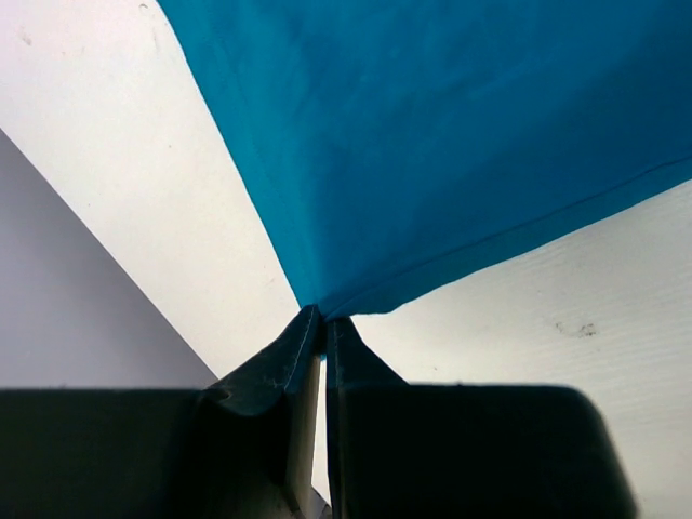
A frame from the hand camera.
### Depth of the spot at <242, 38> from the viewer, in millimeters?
193

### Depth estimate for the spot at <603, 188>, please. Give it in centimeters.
16.1

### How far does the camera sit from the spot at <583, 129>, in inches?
6.0

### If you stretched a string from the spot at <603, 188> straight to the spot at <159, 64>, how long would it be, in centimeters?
22.6

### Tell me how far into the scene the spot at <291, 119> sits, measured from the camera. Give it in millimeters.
200

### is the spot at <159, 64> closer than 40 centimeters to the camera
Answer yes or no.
yes

